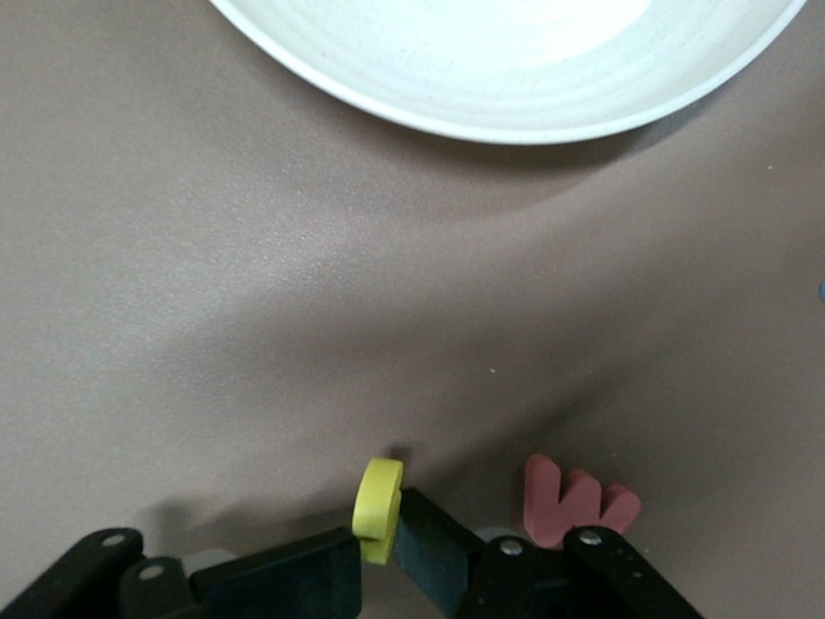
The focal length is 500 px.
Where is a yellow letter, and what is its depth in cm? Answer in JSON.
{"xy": [377, 506], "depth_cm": 13.3}
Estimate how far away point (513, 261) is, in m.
0.15
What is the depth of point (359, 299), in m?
0.15
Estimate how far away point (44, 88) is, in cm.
13.5
